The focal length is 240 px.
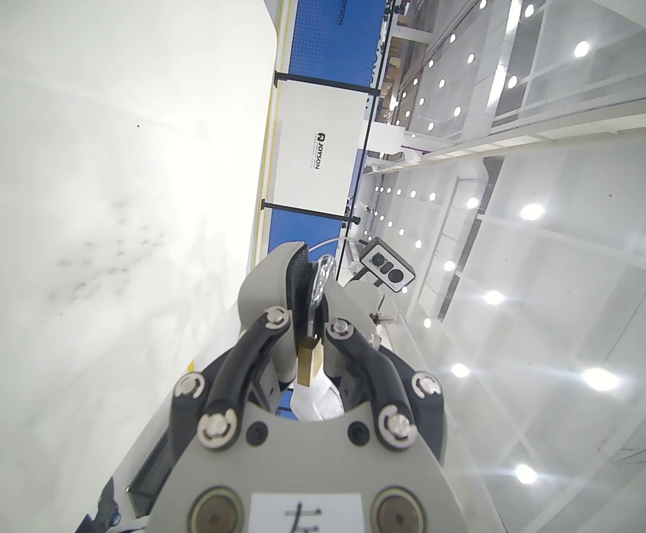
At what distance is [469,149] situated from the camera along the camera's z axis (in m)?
7.299

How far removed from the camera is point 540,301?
17.737 feet

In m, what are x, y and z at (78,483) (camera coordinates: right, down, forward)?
(-0.220, 0.202, 0.196)

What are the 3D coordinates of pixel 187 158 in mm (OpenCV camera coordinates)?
(-141, -122, 264)

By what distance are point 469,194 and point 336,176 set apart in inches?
288.85

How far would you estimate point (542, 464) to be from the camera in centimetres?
487.4

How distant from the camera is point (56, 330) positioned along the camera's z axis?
0.155 metres

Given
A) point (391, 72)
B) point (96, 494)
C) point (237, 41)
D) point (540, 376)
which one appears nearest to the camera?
point (96, 494)

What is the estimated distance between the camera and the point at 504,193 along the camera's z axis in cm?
669.4

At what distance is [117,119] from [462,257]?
9794mm

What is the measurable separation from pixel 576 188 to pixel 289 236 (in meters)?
6.342

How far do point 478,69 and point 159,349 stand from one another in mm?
10298

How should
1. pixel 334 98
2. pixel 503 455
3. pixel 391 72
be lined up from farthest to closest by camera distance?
pixel 391 72
pixel 503 455
pixel 334 98

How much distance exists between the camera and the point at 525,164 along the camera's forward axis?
19.983ft

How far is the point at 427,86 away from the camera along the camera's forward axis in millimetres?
9000

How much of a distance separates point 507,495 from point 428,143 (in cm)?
1093.1

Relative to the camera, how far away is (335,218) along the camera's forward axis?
9.815 ft

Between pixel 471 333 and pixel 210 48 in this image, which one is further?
pixel 471 333

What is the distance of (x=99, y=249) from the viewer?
0.178 meters

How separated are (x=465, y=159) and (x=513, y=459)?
352.93 inches

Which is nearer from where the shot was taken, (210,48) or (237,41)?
(210,48)

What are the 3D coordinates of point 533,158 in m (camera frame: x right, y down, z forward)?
(5.648, -2.797, 5.834)

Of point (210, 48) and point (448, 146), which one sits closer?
point (210, 48)
